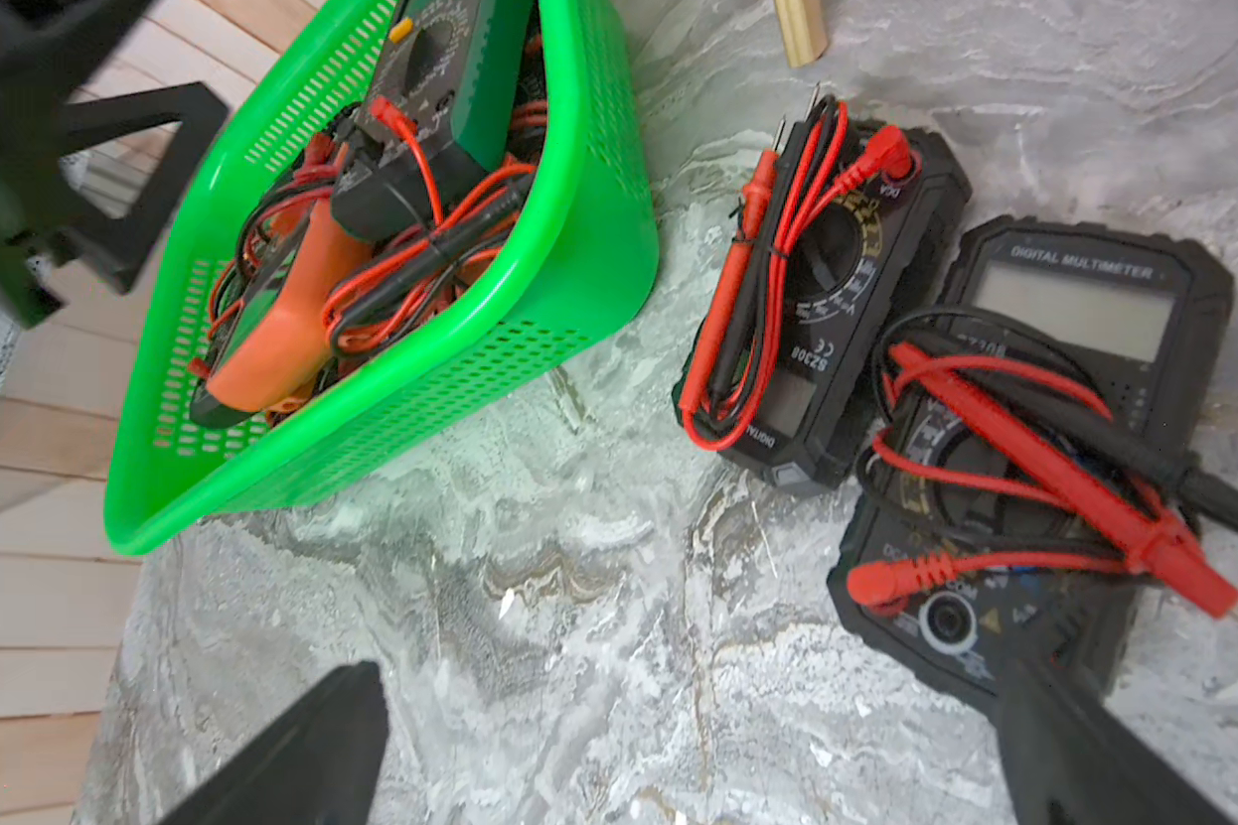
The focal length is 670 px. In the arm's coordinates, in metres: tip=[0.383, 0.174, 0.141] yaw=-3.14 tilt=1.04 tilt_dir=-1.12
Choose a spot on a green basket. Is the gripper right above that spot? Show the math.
Green basket: at (505, 375)
Spot straight below the gripper: (924, 684)
Gap right in the image ≈ -0.186 m
Gap up in the image ≈ 0.115 m
Image right, in the arm's axes = (cos(yaw), sin(yaw)) = (cos(-3.14), sin(-3.14)) = (-1.000, -0.002)
Image up, in the arm's axes = (-sin(yaw), cos(yaw)) = (0.002, -1.000)
Move = gap right × image right + gap up × image up = -0.186 × (-1.000, -0.002) + 0.115 × (0.002, -1.000) = (0.186, -0.115) m
New position = tip + move = (0.383, 0.174) + (0.186, -0.115) = (0.569, 0.059) m
Length of the move = √(0.186² + (-0.115)²) = 0.219 m
Lined up (within 0.02 m)? 0.219 ≥ 0.02, so no
